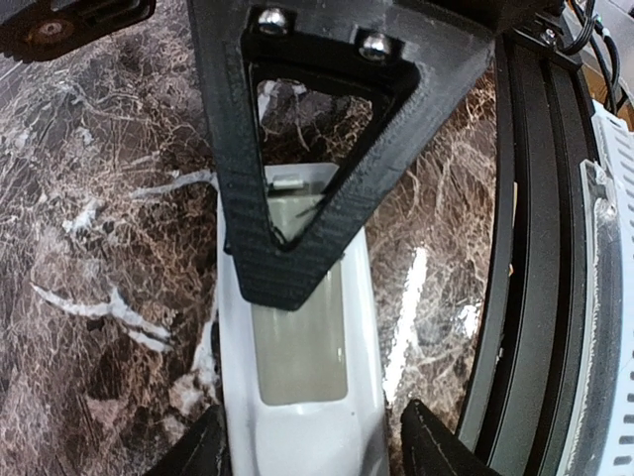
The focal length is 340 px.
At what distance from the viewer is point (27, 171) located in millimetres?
131

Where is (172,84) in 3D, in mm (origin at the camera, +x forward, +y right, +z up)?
(150, -69, 78)

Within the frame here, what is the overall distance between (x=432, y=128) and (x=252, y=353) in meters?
0.075

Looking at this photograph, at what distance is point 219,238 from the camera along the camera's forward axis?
119mm

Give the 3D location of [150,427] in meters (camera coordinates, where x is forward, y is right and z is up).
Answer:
(0.099, -0.056, -0.067)

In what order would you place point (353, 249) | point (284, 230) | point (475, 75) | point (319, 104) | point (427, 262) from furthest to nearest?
1. point (319, 104)
2. point (427, 262)
3. point (353, 249)
4. point (284, 230)
5. point (475, 75)

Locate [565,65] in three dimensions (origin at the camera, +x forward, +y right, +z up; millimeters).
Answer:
(177, 188, 127)

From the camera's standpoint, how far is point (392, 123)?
6.4cm

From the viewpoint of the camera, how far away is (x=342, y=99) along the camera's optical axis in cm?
15.0

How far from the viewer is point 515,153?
148mm

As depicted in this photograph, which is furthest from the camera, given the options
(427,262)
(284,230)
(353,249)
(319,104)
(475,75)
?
(319,104)

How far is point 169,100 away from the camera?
0.481 feet

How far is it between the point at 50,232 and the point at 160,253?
59 millimetres

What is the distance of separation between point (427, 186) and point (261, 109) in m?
0.081

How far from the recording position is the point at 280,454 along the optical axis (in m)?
0.082

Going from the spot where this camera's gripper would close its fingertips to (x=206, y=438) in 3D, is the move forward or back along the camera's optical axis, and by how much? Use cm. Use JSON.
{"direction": "back", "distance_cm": 2.2}

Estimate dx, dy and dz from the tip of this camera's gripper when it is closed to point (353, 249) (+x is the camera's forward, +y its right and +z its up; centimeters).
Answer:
(1.2, 1.1, 5.1)

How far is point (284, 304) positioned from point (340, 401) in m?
0.034

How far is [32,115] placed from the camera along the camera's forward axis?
0.143 m

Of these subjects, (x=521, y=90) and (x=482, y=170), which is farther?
(x=521, y=90)

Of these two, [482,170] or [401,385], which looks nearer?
[401,385]

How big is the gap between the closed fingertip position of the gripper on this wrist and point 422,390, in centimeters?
4.1

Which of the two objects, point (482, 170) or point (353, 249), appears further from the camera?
point (482, 170)

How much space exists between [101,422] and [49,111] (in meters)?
0.164

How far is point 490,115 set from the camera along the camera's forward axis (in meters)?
0.154

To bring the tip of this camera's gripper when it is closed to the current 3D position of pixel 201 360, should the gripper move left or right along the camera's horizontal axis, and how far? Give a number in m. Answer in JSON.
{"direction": "left", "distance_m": 0.039}

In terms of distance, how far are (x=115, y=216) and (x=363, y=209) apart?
105 millimetres
